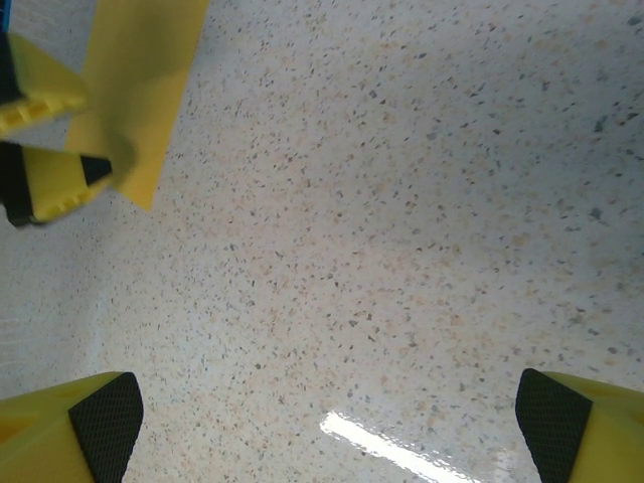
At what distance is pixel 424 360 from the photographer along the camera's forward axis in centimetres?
17.2

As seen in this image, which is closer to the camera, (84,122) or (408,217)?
(408,217)

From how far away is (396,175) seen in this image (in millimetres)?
185

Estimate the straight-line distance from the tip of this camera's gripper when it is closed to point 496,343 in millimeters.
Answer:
92

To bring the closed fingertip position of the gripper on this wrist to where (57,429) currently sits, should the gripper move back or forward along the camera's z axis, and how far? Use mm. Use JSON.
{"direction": "back", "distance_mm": 27}

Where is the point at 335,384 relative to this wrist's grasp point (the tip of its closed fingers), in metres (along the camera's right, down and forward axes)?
(0.005, 0.035, 0.105)

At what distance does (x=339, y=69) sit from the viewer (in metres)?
0.209

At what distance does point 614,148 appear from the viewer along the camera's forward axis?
13.7cm

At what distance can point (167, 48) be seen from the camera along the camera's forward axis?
12.10 inches

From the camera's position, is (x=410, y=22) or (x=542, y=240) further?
(x=410, y=22)

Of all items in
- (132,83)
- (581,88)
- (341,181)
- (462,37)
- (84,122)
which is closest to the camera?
(581,88)

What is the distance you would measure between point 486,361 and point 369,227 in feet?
0.256

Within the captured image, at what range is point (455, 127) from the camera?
0.170 meters

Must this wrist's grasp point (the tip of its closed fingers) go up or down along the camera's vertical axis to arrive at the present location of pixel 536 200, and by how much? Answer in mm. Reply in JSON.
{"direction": "up", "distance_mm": 52}

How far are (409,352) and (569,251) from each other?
0.252ft

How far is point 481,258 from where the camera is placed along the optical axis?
161mm

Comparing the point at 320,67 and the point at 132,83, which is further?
the point at 132,83

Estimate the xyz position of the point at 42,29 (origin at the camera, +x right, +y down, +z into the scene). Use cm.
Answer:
(-34.0, -26.2, 47.3)

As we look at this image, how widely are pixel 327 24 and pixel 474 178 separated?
123 mm

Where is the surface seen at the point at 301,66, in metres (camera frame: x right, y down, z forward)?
(-0.013, -0.102, 0.225)

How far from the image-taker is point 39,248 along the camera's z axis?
0.435m

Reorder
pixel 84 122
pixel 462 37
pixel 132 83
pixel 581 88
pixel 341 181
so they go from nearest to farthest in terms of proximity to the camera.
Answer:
pixel 581 88 → pixel 462 37 → pixel 341 181 → pixel 132 83 → pixel 84 122

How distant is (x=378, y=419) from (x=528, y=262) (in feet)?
0.318

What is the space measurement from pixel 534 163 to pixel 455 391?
0.097 metres

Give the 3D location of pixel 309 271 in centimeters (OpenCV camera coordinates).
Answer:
(-0.8, 1.4, 21.2)

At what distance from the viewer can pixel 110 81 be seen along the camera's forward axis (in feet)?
1.183

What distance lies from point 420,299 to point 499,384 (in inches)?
1.80
